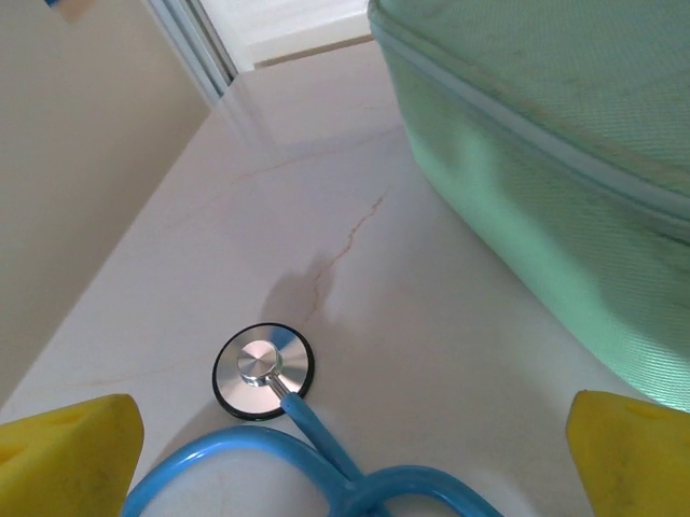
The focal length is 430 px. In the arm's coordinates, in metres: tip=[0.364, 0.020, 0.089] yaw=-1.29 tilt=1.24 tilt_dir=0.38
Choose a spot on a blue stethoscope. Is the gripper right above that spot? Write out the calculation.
Blue stethoscope: at (264, 372)
Where the gripper would land: (409, 489)
Gap right in the image ≈ -0.059 m
Gap up in the image ≈ 0.051 m
Image right, in the arm's axes = (cos(yaw), sin(yaw)) = (cos(-1.29), sin(-1.29)) = (0.277, -0.961)
Image up, in the arm's axes = (-sin(yaw), cos(yaw)) = (0.961, 0.277)
Move = gap right * image right + gap up * image up = -0.059 * (0.277, -0.961) + 0.051 * (0.961, 0.277) = (0.033, 0.071) m
Goal = tip + move = (0.364, 0.020) + (0.033, 0.071) = (0.397, 0.091) m
Distance to move = sqrt(0.033^2 + 0.071^2) = 0.078 m
Lined up (within 0.02 m)? 0.078 >= 0.02, so no
